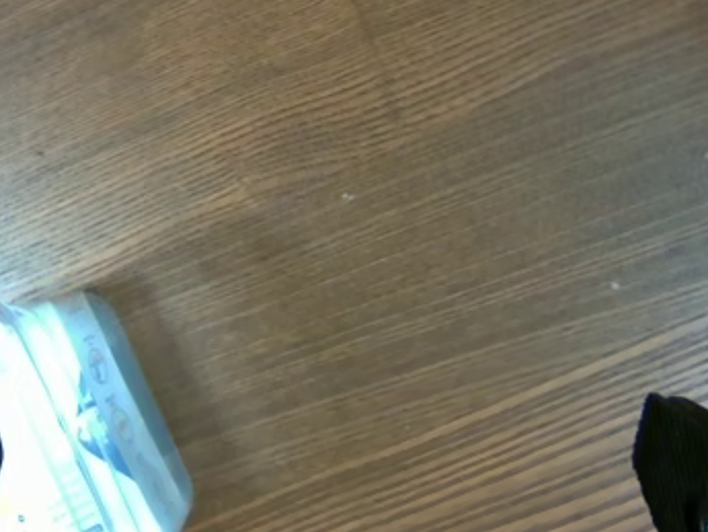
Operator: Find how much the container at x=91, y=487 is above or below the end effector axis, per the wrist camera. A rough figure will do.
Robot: Estimate: 0.14 meters down.
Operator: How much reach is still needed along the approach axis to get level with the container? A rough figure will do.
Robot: Close to 0.11 meters.
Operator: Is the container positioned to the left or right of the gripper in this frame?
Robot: For the container, it's left.
